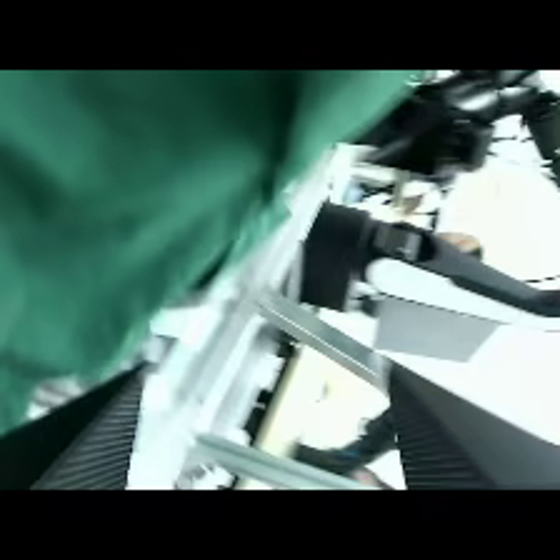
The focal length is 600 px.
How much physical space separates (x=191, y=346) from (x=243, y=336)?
106 mm

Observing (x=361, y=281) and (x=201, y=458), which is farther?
(x=361, y=281)

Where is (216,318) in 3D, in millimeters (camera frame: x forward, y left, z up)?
(554, 41, -27)

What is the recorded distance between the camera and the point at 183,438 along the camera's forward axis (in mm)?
511

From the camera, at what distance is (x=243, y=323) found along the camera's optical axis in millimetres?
601

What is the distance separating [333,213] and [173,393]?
34.4 centimetres

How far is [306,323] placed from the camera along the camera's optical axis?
0.603 metres

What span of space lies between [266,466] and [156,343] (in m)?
0.137

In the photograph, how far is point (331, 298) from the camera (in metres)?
0.779

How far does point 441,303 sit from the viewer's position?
0.741 m

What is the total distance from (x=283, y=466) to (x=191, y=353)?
0.119 meters

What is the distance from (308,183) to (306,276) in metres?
0.120

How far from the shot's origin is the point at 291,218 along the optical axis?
2.347 ft

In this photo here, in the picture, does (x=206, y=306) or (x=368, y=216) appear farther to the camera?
(x=368, y=216)

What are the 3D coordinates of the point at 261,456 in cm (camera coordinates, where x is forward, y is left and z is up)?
(49.4, 0.0, -13.7)

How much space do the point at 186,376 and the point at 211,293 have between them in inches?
2.94

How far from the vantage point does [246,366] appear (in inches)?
28.40

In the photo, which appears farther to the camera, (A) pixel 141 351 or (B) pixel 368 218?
(B) pixel 368 218

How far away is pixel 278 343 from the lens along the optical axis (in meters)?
0.777

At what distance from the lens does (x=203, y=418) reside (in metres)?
0.540

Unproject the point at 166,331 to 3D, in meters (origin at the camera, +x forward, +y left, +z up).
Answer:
(0.459, 0.072, -0.032)
